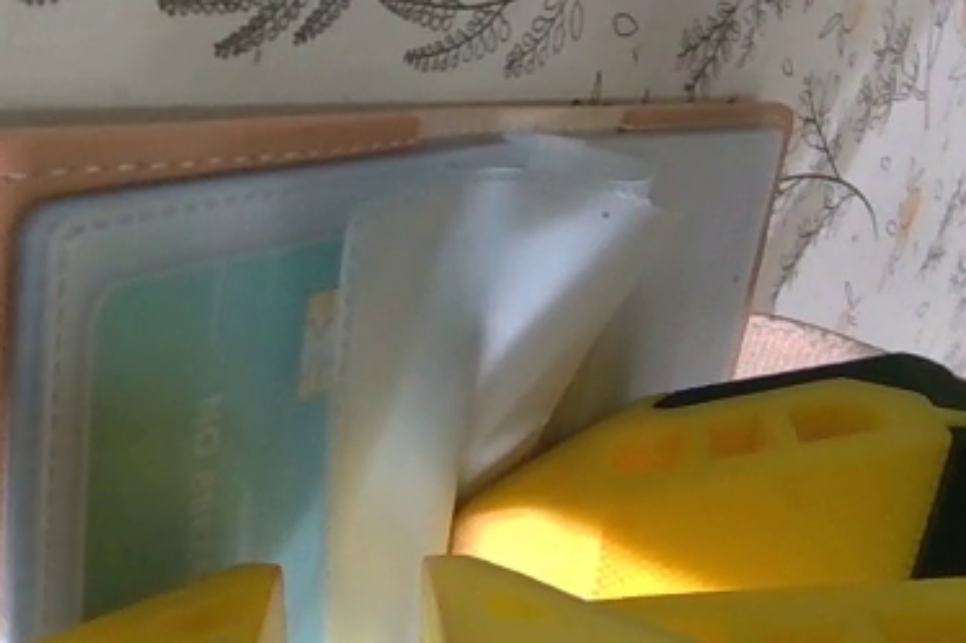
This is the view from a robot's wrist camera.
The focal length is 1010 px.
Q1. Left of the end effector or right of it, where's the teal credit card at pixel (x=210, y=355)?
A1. left

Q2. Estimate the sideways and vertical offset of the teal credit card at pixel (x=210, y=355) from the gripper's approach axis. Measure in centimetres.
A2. 1.3 to the left / 2.2 up

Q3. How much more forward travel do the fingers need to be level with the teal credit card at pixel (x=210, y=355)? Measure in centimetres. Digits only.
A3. 1.0

